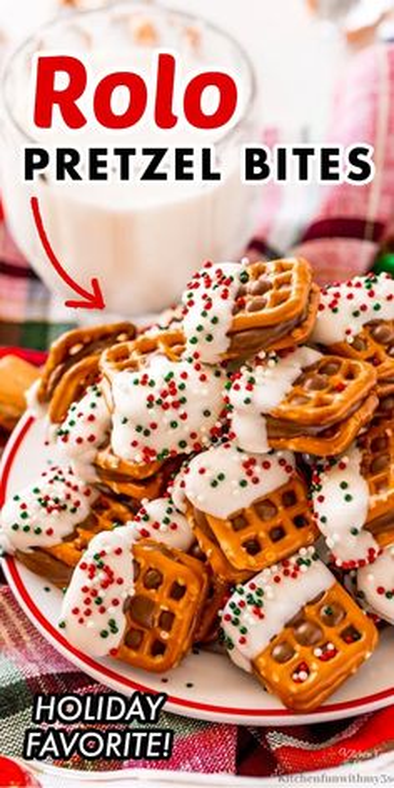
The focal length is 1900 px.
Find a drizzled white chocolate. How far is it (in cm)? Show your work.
Location: (101, 593)
Edges: (84, 653), (117, 528)
Size in the image = sqrt((117 - 84)^2 + (653 - 528)^2) = 129 px
Real size: about 2.8 cm
Depth = focal length * real size / size in the image = 1900 * 2.8 / 129 = 41.2 cm
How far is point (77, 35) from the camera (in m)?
0.54
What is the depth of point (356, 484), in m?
0.41
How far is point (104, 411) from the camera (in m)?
0.43
